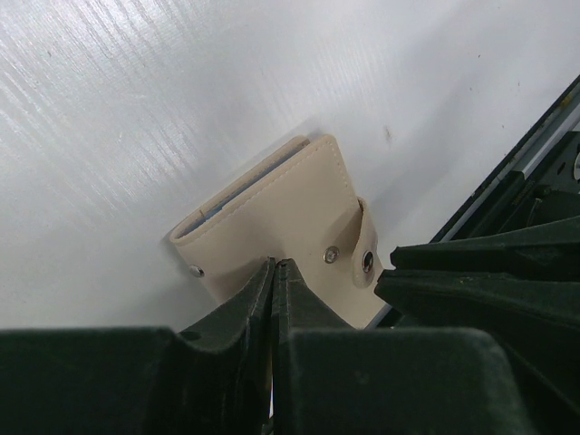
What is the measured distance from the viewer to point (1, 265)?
0.355 feet

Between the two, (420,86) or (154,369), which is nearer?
(154,369)

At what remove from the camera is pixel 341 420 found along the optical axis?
0.029m

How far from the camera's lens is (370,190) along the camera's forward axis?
0.634 ft

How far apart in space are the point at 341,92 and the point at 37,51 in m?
0.117

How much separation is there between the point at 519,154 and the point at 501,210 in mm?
49

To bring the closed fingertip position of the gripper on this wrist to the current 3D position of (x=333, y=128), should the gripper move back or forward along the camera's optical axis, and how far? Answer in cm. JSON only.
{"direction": "forward", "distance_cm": 2.0}

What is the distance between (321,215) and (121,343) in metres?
0.131

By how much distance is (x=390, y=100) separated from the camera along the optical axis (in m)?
0.186

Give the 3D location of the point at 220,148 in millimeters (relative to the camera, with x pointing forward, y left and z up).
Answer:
(140, 28, 29)

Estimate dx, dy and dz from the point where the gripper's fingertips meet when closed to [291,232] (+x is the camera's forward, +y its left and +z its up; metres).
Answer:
(0.004, -0.006, 0.014)

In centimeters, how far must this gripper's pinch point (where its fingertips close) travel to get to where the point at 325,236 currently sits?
2.9

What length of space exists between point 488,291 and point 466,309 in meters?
0.010

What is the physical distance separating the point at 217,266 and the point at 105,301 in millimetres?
42

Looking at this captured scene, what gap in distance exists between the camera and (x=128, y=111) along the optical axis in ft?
0.388

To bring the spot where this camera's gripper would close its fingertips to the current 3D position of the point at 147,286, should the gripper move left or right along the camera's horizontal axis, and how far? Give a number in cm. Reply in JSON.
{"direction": "left", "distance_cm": 4.9}

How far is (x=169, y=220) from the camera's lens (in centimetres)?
13.5

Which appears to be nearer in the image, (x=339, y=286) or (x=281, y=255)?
(x=281, y=255)

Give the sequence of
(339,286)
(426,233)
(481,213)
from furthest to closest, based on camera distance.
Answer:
(481,213)
(426,233)
(339,286)

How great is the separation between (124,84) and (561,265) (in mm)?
155

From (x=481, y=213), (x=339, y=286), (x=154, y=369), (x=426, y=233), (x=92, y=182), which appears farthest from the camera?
(x=481, y=213)

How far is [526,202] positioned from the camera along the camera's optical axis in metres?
0.288

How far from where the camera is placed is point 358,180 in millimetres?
187

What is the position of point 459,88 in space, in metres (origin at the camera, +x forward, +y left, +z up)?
(0.217, -0.103, 0.082)

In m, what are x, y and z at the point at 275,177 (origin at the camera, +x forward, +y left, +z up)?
(0.142, 0.007, 0.018)

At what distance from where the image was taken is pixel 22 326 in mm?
115

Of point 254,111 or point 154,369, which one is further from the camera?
point 254,111
